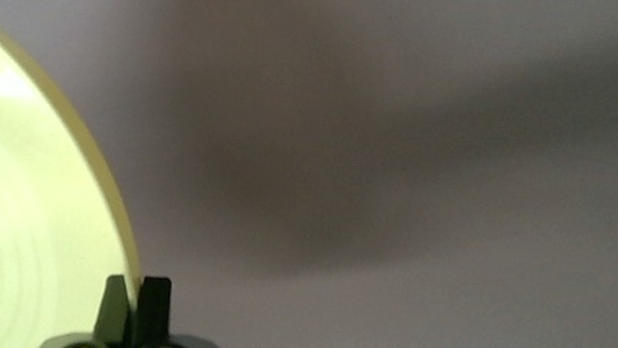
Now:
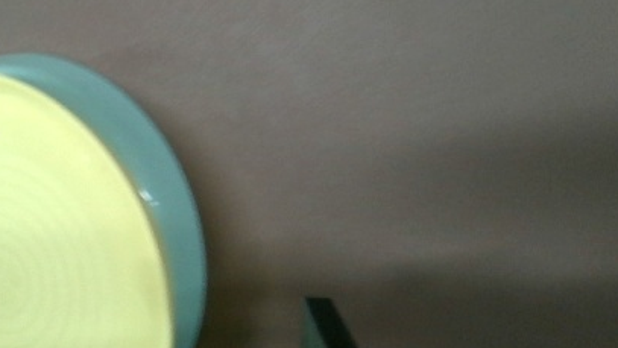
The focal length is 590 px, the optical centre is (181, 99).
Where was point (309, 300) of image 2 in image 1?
on the gripper
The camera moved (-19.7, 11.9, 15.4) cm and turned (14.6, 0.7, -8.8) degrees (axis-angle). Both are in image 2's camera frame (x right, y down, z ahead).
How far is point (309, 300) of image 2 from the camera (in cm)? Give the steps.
In image 1: it moves with the camera, so can't triangulate
Estimated depth ≈ 14.3 cm
